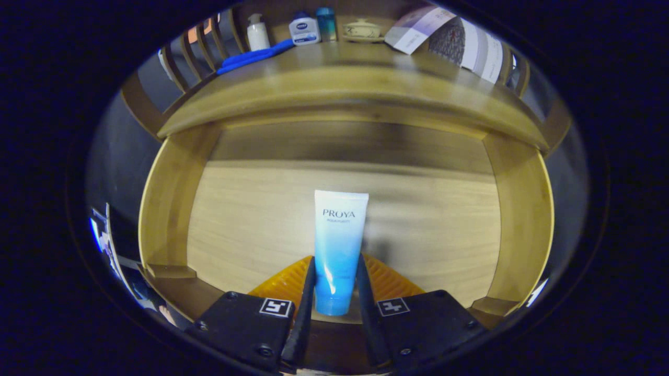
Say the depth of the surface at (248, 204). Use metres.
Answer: 0.190 metres
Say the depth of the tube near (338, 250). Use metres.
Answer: 0.120 metres
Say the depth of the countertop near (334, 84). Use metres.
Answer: 0.102 metres
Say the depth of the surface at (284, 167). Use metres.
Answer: 0.205 metres
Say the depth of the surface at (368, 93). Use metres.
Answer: 0.098 metres
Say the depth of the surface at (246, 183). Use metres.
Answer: 0.202 metres
